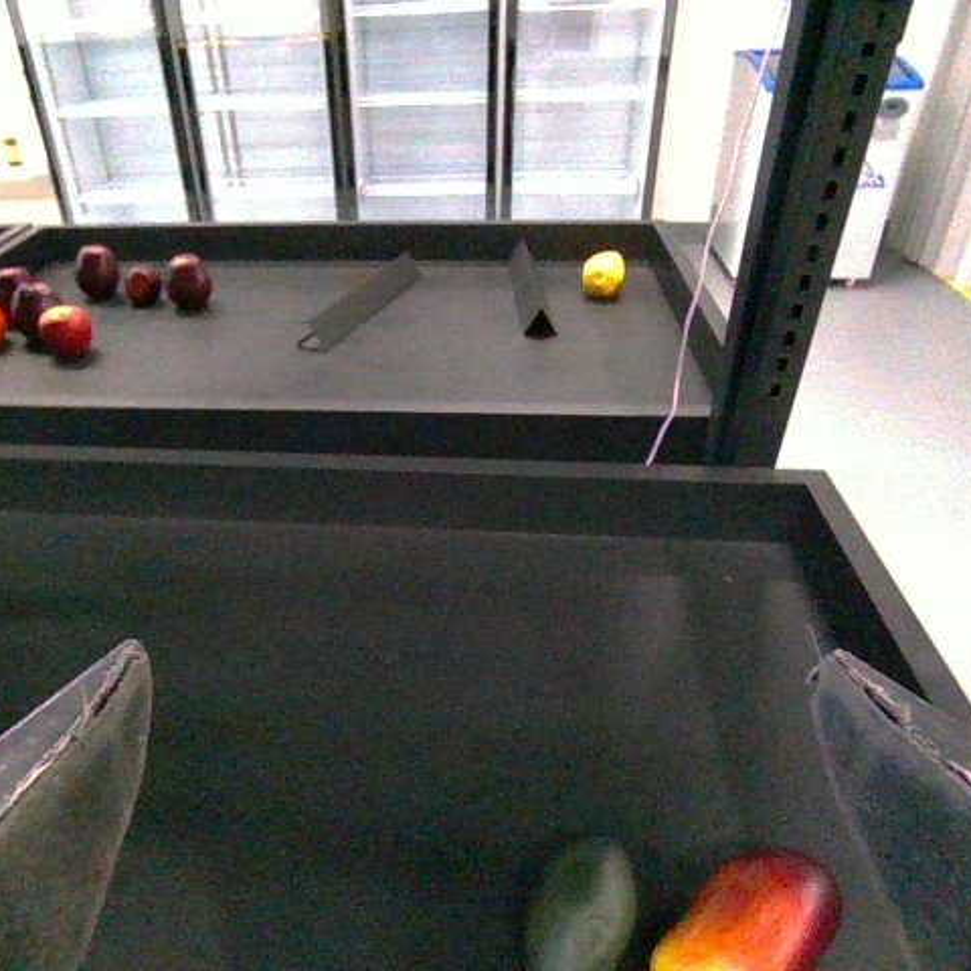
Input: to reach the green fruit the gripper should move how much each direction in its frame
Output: 8.2 cm right; 34.4 cm down; 18.6 cm forward.
